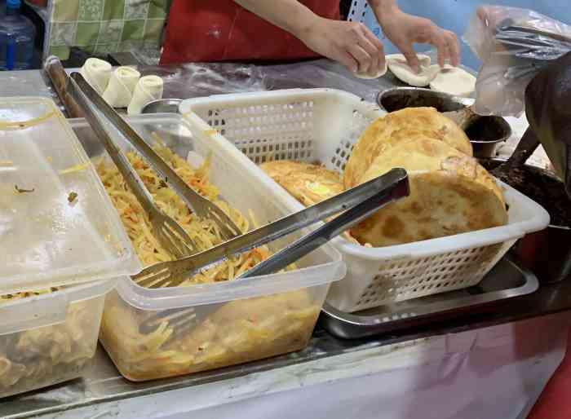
At what distance from the camera does the golden browned pancake at <432, 195> appear?
A. 206.1 cm B. 100.9 cm C. 49.4 cm D. 24.2 cm
B
At what distance from the camera does the metal tray at <433, 305> appear?
A. 48.1 cm B. 102.9 cm
B
At what distance from the camera does the metal tongs at <270, 232> appear?
A. 92.0 cm B. 133.9 cm
A
At what distance from the camera does the surface at <396, 310> appear?
A. 101.6 cm B. 193.4 cm C. 28.1 cm D. 53.4 cm
A
At what distance from the camera does the surface at <100, 284> appear?
A. 166.4 cm B. 83.1 cm
B
